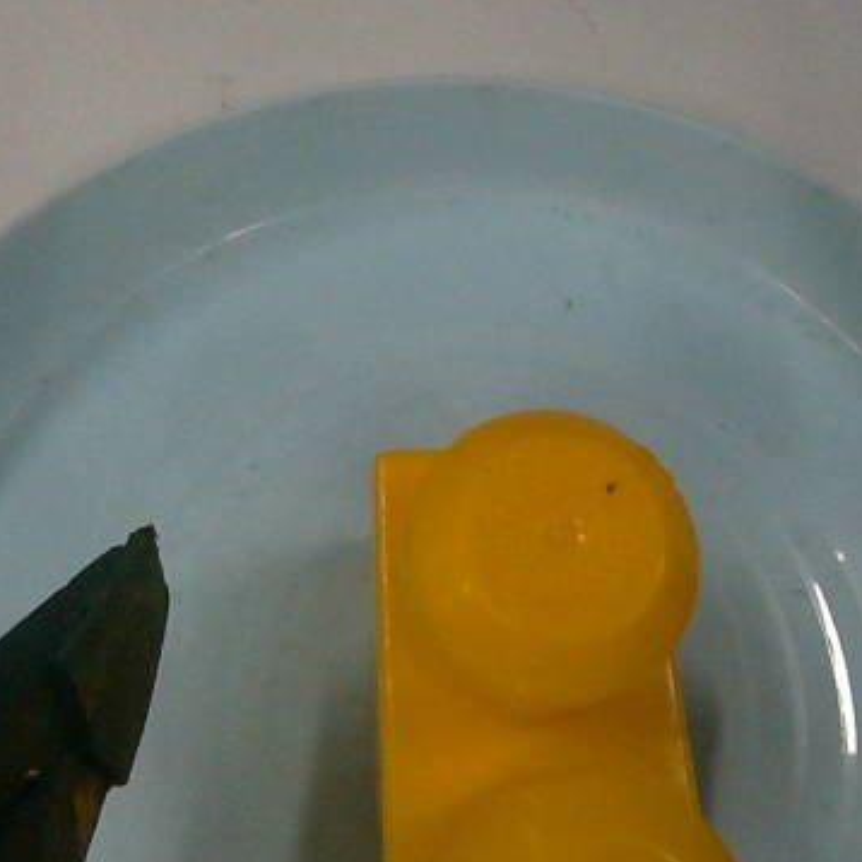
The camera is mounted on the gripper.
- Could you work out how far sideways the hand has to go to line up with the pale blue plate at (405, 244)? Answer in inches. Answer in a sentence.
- Relative to the jaws, the side-to-side position of the pale blue plate at (405, 244) is 0.7 in left.
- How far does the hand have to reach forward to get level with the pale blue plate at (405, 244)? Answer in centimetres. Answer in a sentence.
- Depth-wise, along the approach, the pale blue plate at (405, 244) lies in front of the fingers by 7.2 cm.
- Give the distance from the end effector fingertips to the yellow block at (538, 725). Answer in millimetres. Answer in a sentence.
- The gap from the gripper tips to the yellow block at (538, 725) is around 16 mm.
